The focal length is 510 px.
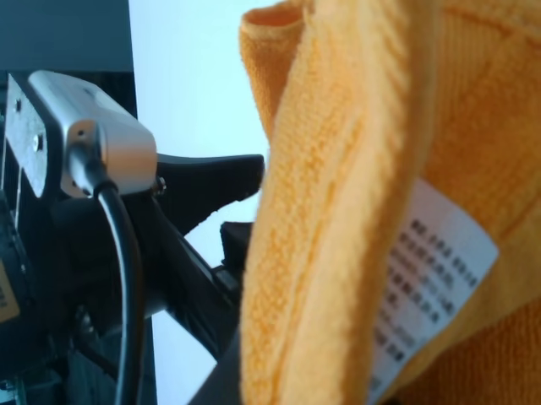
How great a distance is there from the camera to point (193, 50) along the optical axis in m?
0.365

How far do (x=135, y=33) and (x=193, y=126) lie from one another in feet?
0.466

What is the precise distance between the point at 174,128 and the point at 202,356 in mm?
203

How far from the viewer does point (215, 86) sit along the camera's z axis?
345 millimetres

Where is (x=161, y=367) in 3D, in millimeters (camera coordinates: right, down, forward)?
(-126, 184, 586)

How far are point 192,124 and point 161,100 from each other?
64 millimetres

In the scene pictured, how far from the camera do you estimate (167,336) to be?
0.538m

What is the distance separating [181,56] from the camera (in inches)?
15.21

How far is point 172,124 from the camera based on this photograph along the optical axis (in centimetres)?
42.5

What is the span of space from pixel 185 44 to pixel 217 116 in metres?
0.068

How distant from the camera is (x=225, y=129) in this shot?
34.3 cm

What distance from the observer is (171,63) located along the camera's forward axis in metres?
0.407

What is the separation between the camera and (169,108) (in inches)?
16.73

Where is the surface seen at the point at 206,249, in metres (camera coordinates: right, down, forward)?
(-0.054, 0.037, 0.422)

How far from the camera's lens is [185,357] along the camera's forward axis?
50.1 centimetres

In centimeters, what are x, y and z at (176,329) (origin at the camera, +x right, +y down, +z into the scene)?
(-9.5, 12.4, 51.1)

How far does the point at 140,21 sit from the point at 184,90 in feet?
0.350
